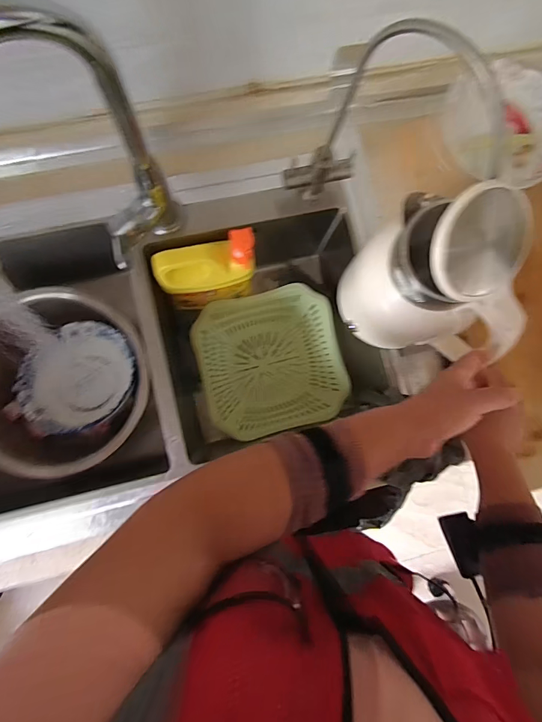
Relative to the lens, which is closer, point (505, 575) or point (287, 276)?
point (505, 575)

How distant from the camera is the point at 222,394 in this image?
73.6 centimetres

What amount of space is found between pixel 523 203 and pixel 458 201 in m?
0.076

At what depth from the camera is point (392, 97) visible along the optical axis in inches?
23.83

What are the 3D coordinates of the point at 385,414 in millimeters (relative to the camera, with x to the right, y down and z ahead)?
(107, 50, 367)

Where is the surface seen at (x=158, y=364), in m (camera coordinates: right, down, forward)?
(-0.161, 0.005, 0.566)

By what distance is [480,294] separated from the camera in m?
0.379

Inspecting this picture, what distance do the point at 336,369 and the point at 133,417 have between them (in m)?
0.361

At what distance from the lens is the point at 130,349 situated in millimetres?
654

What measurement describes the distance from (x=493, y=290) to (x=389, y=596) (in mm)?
295

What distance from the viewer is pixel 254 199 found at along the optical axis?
0.636 m

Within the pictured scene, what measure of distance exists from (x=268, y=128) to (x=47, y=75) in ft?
1.099

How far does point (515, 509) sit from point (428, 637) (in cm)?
22.4

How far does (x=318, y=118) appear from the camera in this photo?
0.617m

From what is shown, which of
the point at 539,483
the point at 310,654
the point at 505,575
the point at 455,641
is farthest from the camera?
the point at 539,483

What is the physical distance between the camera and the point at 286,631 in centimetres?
24.9

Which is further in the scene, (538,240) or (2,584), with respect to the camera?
(538,240)

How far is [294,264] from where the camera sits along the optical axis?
78.1 cm

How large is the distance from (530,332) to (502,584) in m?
0.382

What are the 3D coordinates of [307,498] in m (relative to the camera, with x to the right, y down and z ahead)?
(0.029, 0.112, 0.319)

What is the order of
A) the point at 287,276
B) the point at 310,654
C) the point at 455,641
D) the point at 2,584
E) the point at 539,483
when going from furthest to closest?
the point at 287,276, the point at 539,483, the point at 2,584, the point at 455,641, the point at 310,654

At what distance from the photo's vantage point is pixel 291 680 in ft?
0.701

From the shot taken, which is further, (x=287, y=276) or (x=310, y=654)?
(x=287, y=276)
